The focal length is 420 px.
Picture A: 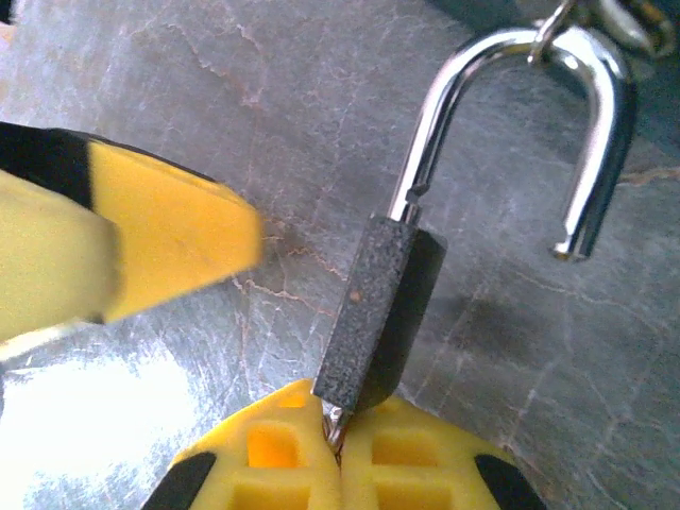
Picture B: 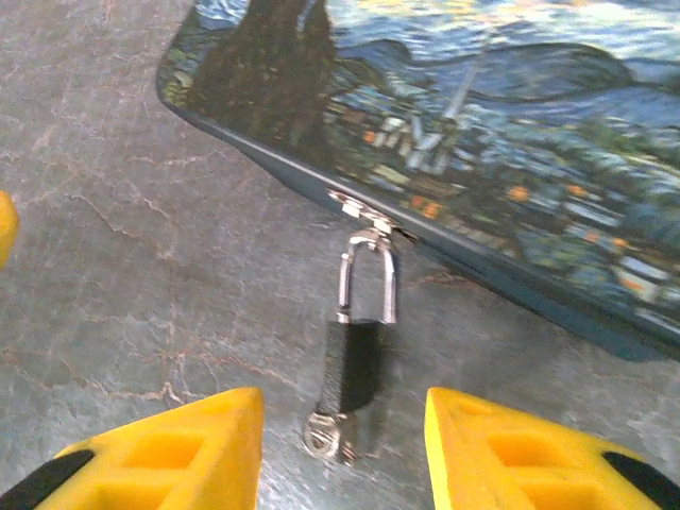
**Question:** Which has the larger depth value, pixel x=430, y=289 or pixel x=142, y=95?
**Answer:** pixel x=142, y=95

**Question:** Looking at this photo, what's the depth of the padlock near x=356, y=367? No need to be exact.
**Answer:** 5 inches

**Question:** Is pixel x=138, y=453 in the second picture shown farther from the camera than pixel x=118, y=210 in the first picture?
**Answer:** no

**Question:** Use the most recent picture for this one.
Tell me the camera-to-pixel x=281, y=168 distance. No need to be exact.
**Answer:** 5 inches

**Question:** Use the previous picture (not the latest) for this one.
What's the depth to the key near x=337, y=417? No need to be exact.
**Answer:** 3 inches

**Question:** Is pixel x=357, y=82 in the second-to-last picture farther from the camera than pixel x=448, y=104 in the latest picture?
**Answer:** yes

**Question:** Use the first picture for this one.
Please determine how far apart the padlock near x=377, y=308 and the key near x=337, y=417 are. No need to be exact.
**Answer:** 1 inch

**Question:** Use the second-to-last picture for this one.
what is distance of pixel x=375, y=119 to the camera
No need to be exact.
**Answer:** 5 inches

